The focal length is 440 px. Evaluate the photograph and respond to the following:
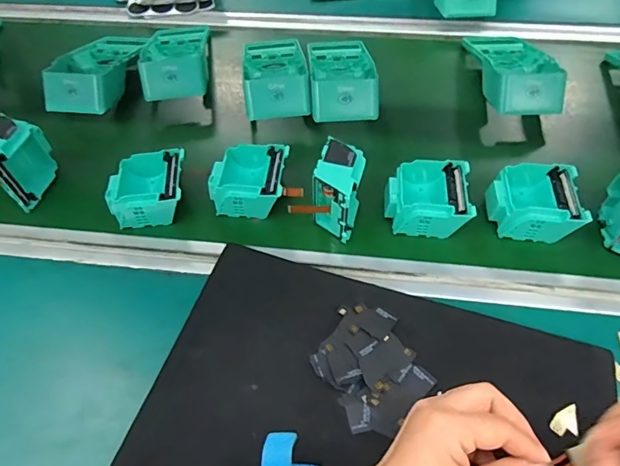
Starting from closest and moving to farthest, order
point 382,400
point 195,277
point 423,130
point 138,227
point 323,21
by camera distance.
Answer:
point 382,400 < point 195,277 < point 138,227 < point 423,130 < point 323,21

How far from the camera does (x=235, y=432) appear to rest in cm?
32.8

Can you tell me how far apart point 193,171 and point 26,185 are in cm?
17.7

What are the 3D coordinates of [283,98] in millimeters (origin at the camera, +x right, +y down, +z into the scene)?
(-31, -159, 525)

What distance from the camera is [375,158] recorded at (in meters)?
0.508

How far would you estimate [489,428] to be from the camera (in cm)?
25.2

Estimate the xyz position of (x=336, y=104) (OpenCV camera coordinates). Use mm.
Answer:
(32, -151, 521)

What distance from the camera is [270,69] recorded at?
1.951 feet

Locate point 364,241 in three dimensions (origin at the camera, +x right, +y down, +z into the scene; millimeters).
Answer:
(55, 8, 447)

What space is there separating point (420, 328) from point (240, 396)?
15.7cm

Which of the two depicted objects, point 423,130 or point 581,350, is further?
point 423,130

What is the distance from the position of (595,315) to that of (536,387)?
0.326 feet

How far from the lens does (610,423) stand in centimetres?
25.6

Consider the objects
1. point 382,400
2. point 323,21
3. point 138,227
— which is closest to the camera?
point 382,400

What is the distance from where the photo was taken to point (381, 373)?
0.350 m

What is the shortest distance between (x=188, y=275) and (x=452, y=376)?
0.251 meters

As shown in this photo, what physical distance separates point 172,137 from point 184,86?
0.066m

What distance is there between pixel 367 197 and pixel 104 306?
284mm

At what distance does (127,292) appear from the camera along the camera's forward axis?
0.423m

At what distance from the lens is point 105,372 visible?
383mm

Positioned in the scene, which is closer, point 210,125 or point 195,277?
point 195,277

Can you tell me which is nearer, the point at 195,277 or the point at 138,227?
the point at 195,277

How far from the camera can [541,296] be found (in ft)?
1.317
